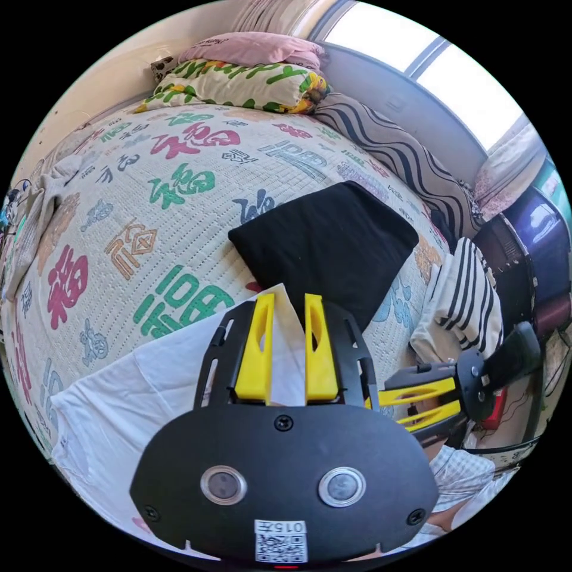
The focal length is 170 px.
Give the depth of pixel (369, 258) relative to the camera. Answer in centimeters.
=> 23.3
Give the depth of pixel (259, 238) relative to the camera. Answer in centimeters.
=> 19.3
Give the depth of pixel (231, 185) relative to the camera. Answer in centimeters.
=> 23.3
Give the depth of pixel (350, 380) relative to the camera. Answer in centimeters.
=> 6.3
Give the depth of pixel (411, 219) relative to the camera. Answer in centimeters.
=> 42.2
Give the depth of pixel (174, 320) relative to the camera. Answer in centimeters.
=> 15.3
